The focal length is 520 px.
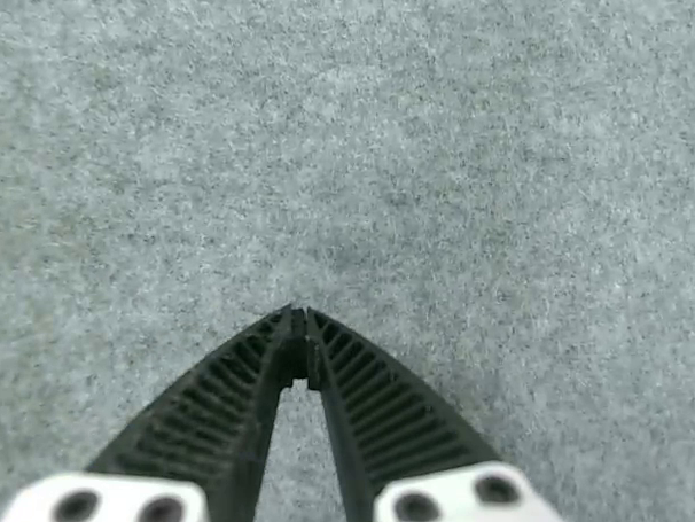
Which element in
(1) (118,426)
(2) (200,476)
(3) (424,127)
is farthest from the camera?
(3) (424,127)

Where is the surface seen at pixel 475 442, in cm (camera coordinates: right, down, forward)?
(2.2, 3.1, 8.9)

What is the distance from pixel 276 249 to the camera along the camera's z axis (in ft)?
0.588

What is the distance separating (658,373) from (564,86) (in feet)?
0.391

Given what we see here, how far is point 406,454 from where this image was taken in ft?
0.289

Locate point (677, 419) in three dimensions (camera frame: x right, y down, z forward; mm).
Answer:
(125, 60, 200)

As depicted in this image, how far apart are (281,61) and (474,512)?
16.5 centimetres

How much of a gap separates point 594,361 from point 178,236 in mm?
158

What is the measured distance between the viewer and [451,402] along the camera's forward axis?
183mm

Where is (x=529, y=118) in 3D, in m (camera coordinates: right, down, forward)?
(0.073, -0.057, 0.210)

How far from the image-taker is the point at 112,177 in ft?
0.563

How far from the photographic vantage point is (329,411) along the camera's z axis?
4.12 inches

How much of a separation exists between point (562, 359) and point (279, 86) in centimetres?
14.5

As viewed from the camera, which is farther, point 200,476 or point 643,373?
point 643,373

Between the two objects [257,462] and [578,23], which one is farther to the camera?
[578,23]

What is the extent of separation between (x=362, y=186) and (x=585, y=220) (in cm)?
9.1

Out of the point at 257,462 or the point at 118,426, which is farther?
the point at 118,426

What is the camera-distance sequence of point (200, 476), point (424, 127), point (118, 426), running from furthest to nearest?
point (424, 127) > point (118, 426) > point (200, 476)

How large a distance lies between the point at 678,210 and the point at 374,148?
0.131m

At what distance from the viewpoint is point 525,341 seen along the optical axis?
193 millimetres

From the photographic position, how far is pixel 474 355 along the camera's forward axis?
0.188 m

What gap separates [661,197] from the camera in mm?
218

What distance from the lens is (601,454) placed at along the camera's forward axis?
0.191 metres
